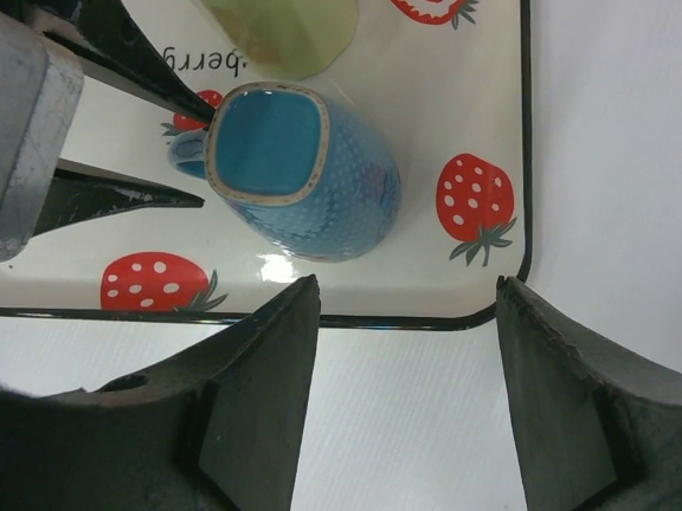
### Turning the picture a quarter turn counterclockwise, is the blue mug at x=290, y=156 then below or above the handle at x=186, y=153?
above

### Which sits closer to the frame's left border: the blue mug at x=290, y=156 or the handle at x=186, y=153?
the handle

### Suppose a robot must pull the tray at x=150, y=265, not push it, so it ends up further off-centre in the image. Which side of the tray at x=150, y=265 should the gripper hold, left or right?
left

